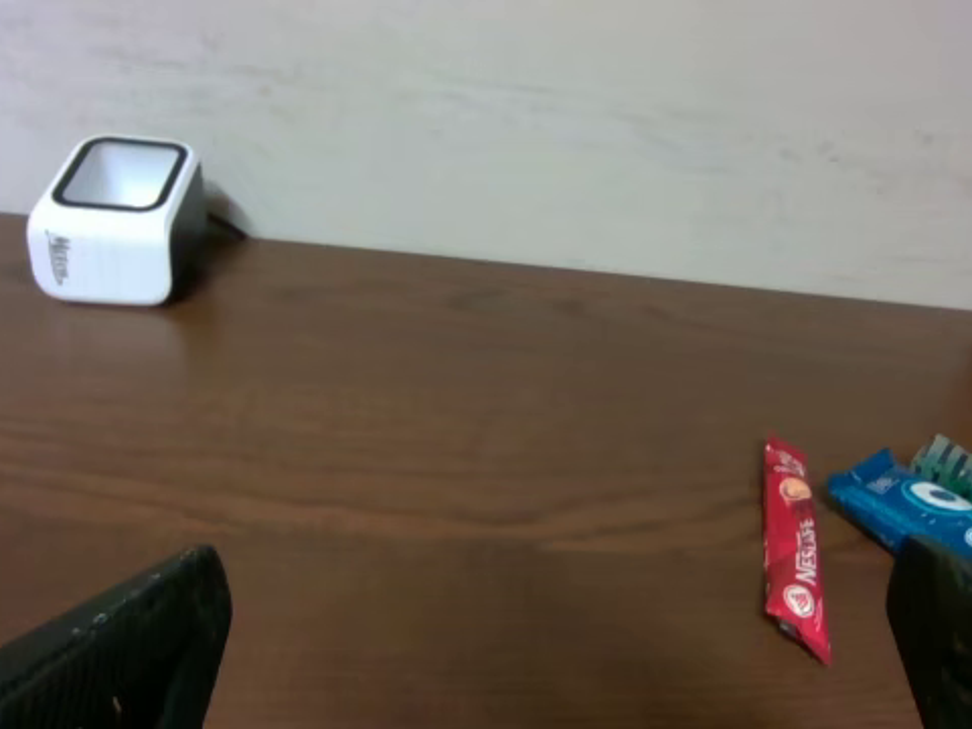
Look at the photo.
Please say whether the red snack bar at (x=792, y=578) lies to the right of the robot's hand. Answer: yes
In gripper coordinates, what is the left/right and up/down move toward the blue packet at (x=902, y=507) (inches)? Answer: 7.4 inches right, 5.7 inches down
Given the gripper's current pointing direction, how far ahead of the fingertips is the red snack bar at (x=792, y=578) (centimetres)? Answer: around 17.5 centimetres
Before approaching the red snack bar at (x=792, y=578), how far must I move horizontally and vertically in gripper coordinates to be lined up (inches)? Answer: 4.7 inches right, 6.2 inches down
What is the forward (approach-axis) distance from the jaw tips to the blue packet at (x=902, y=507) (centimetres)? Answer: around 21.6 centimetres
